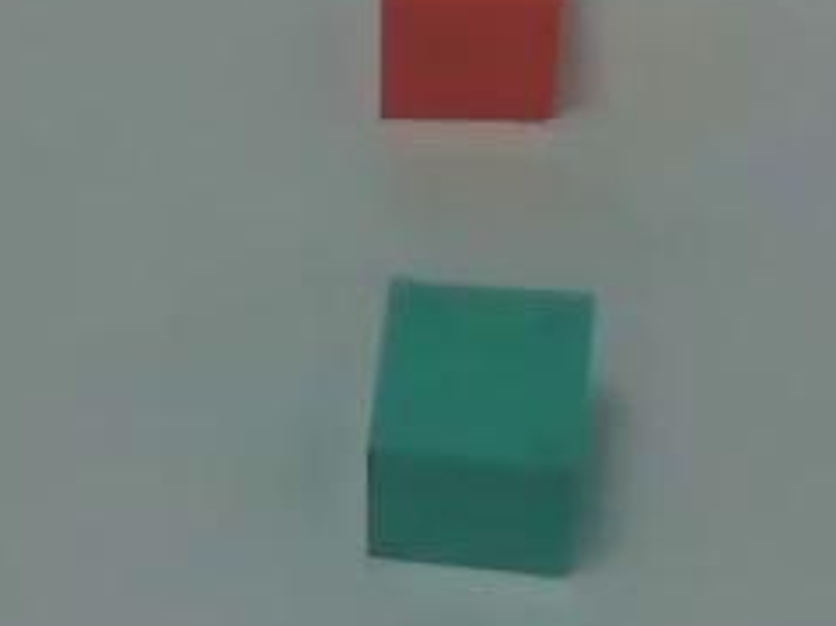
<question>How far is the green cube at column 484, row 368 from where the picture was taken? Use a full sentence.</question>
<answer>The distance from the camera to the green cube at column 484, row 368 is 39.7 cm.</answer>
<question>What's the green cube at column 484, row 368's width? Use a full sentence.</question>
<answer>The width across the green cube at column 484, row 368 works out to 3.9 cm.</answer>
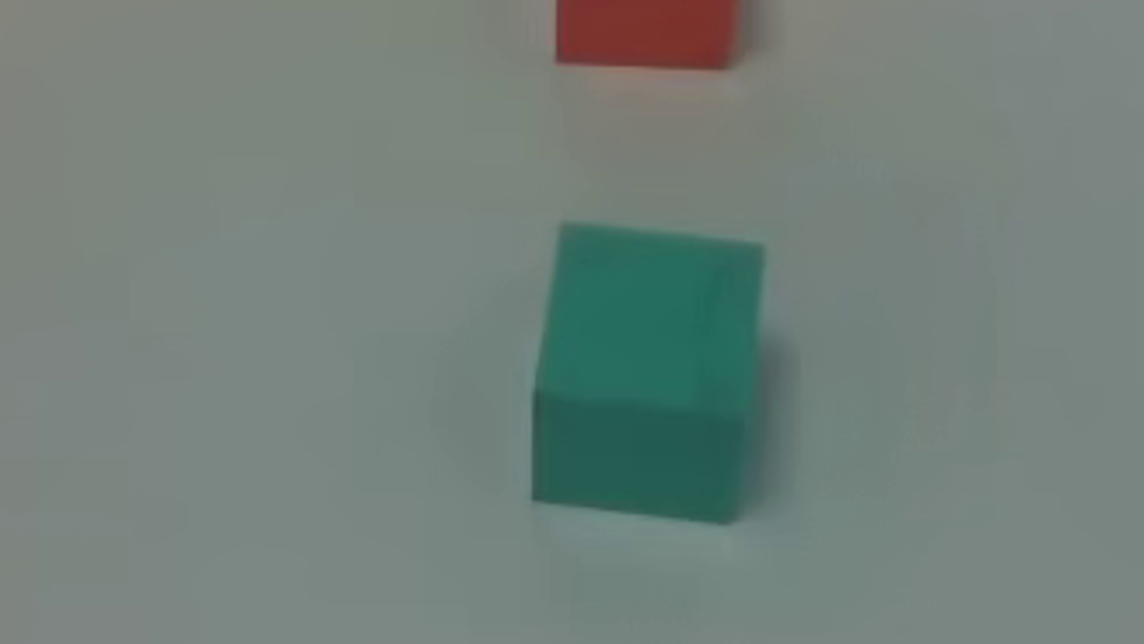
<question>How far is the green cube at column 641, row 404 from where the picture was taken? Use a full sentence.</question>
<answer>The distance from the camera to the green cube at column 641, row 404 is 38.5 cm.</answer>
